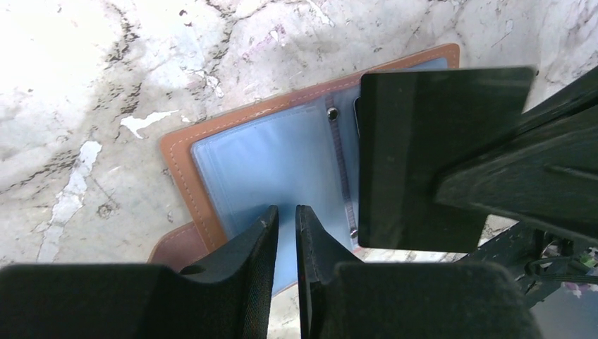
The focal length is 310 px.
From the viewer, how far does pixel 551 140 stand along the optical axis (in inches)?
3.83

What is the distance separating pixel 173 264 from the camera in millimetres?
141

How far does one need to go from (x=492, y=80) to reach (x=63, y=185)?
0.159 metres

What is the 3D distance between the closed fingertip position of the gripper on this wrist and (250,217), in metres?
0.018

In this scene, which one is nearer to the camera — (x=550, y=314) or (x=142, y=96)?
(x=142, y=96)

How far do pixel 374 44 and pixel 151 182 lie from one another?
122 mm

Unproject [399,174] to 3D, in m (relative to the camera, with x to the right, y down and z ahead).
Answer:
(0.039, 0.000, 0.123)

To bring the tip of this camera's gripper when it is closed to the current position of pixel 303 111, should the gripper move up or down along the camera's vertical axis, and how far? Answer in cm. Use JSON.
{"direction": "up", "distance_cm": 4.7}

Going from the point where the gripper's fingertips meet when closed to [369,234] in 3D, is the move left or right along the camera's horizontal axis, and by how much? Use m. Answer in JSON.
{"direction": "right", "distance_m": 0.039}

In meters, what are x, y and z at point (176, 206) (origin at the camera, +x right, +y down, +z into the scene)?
(-0.056, 0.015, 0.137)

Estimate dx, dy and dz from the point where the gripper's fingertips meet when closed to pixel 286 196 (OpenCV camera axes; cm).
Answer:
(0.0, -0.7, 0.3)

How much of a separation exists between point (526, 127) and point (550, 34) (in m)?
0.148

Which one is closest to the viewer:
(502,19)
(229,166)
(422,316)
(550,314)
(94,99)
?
(422,316)

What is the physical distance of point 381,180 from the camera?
0.127 m

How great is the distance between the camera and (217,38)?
4.78 inches

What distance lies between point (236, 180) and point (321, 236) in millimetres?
55

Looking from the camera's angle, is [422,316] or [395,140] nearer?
[422,316]

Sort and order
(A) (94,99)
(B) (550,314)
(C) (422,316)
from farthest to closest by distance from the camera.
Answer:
1. (B) (550,314)
2. (A) (94,99)
3. (C) (422,316)

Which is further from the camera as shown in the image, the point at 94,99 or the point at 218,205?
the point at 218,205

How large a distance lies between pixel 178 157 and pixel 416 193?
99mm

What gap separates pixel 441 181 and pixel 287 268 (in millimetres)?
93

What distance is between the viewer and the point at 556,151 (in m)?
0.099

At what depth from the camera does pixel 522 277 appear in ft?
0.958

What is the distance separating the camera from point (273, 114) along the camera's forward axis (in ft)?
0.453

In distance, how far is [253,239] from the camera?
0.097m

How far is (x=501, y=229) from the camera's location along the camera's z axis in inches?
10.07

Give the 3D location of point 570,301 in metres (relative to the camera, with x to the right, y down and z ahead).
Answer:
(0.314, 0.150, 0.354)
